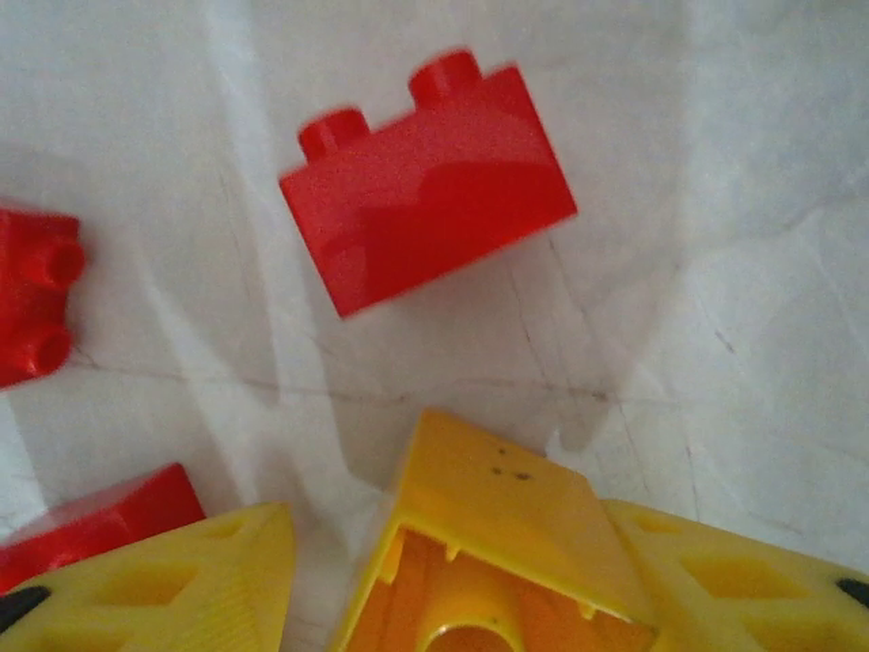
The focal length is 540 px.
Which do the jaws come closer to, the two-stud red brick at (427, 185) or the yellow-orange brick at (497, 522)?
yellow-orange brick
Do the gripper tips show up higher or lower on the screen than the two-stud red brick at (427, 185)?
lower
